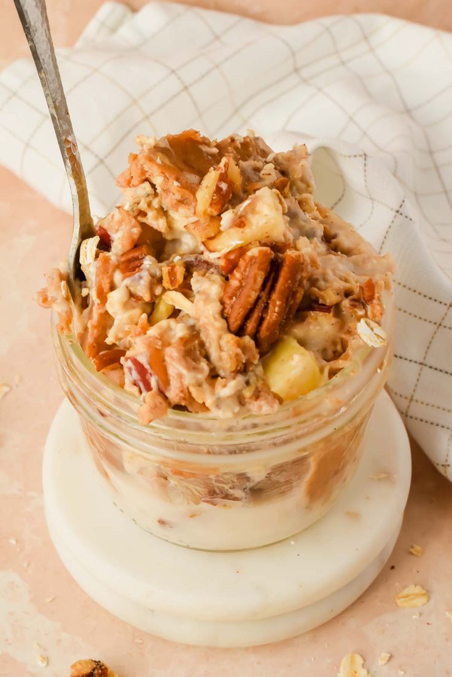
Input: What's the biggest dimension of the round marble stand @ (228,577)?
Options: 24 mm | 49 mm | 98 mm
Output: 98 mm
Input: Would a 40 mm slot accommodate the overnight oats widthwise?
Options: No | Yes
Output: No
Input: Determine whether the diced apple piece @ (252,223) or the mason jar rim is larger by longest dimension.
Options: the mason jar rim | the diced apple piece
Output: the mason jar rim
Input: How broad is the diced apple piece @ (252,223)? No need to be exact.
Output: 11 mm
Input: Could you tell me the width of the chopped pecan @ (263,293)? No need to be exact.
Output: 18 mm
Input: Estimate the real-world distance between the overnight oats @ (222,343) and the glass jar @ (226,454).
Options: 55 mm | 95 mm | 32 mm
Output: 32 mm
